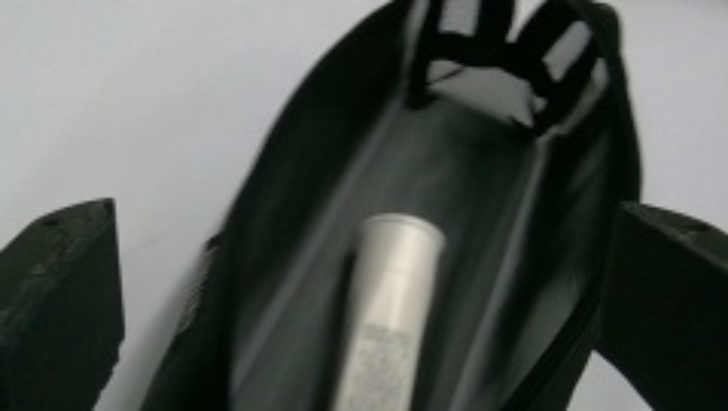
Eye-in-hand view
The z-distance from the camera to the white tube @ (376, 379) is 193 millimetres.
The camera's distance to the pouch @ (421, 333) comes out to 207 millimetres.
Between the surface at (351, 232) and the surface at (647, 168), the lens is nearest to the surface at (351, 232).
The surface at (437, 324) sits 214 millimetres from the camera.
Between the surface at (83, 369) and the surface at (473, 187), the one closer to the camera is the surface at (83, 369).
